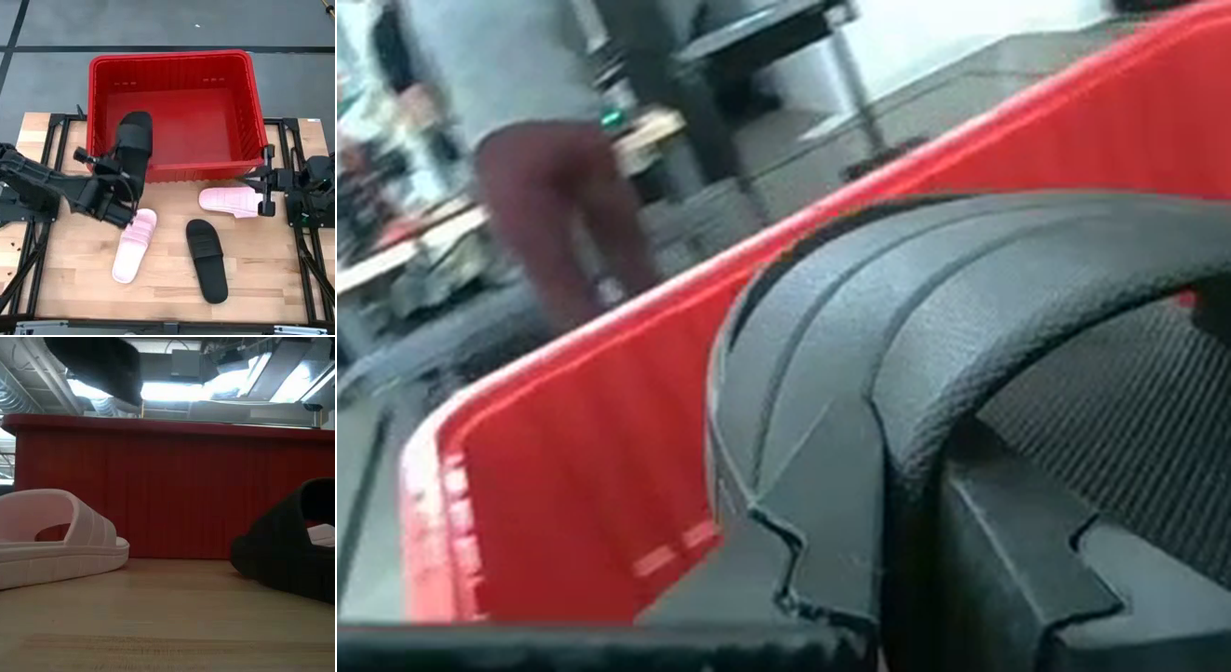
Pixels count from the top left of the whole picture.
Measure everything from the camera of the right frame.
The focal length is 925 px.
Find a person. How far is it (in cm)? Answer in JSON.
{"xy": [512, 75], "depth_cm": 265.5}
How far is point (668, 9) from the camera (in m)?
3.549
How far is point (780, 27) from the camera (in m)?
3.374
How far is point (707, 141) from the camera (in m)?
3.544
